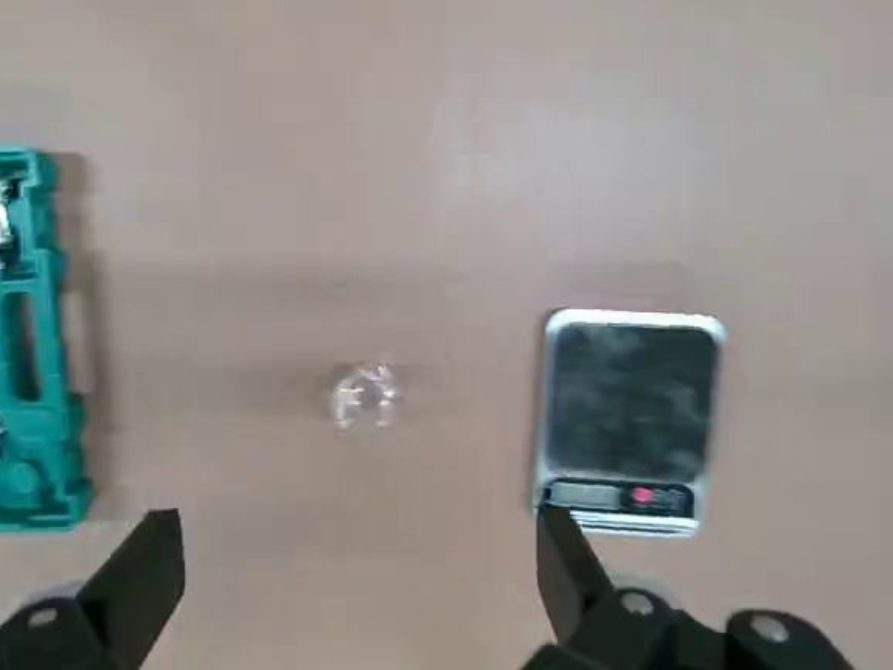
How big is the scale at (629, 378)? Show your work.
Physical size ≈ 20.2 cm
Edges: (620, 533), (636, 312)
Apparent size = √((636 - 620)² + (533 - 312)²) = 222 px
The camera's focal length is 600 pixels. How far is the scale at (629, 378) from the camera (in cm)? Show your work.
Depth = focal length · physical size / apparent size = 600 · 20.2 / 222 = 54.6 cm
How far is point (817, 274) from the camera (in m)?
0.512
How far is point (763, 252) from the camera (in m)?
0.513
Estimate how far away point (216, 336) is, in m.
0.556
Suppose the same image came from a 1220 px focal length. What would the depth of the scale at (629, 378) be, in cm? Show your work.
Depth = focal length · physical size / apparent size = 1220 · 20.2 / 222 = 111.0 cm
